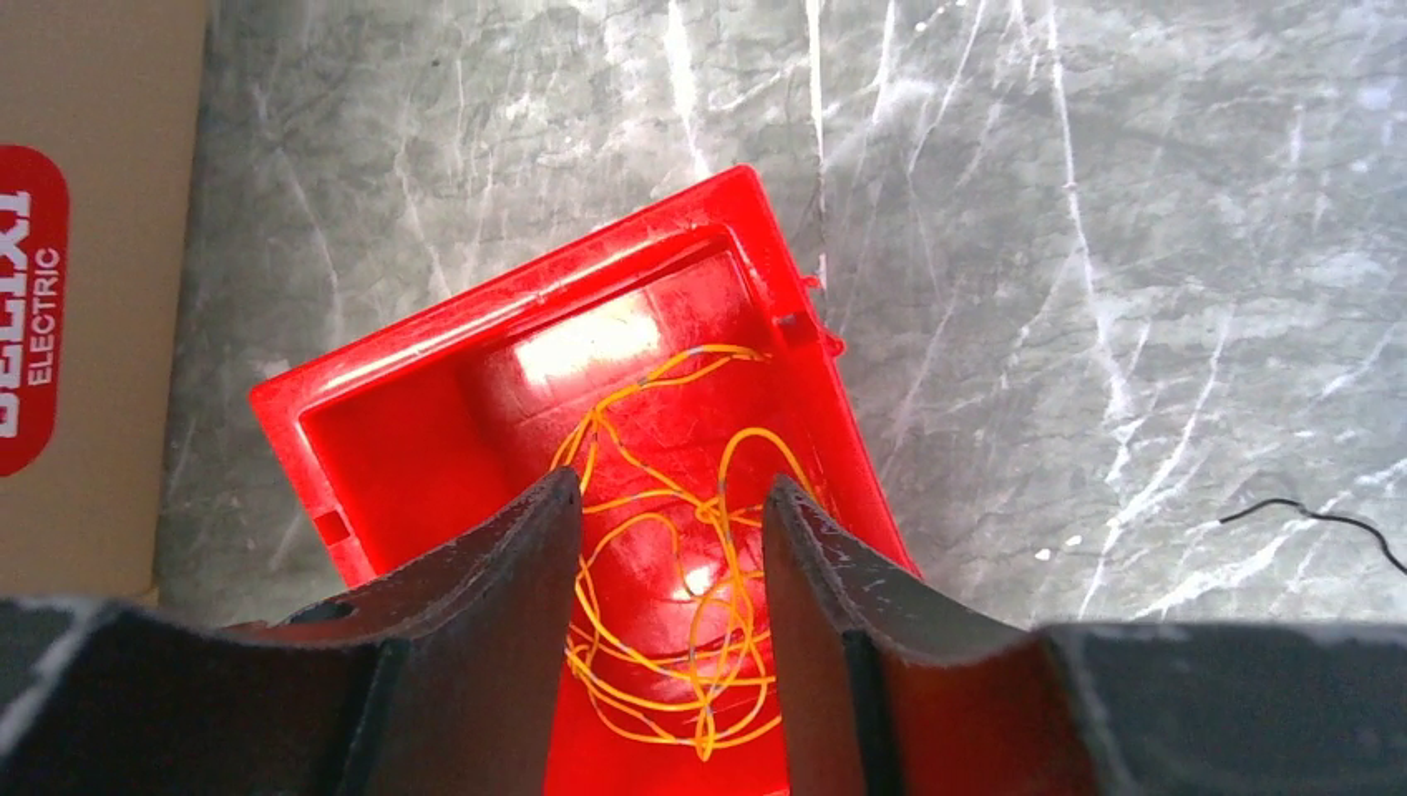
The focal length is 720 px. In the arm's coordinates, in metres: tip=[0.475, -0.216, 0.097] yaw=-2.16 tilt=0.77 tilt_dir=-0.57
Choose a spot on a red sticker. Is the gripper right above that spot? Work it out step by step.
Red sticker: pixel (42, 297)
Going straight down, the gripper lands at: (688, 428)
Offset right in the image ≈ -0.155 m
Offset up in the image ≈ 0.038 m
Image right, in the arm's axes = (cos(yaw), sin(yaw)) = (cos(-2.16), sin(-2.16)) = (-0.556, -0.831)
Image up, in the arm's axes = (-sin(yaw), cos(yaw)) = (0.831, -0.556)
Move = offset right * image right + offset up * image up = -0.155 * (-0.556, -0.831) + 0.038 * (0.831, -0.556) = (0.118, 0.108) m
New position = tip + move = (0.475, -0.216) + (0.118, 0.108) = (0.593, -0.108) m
Distance to move = sqrt(0.118^2 + 0.108^2) = 0.160 m
Lined up (within 0.02 m)? 0.160 >= 0.02, so no
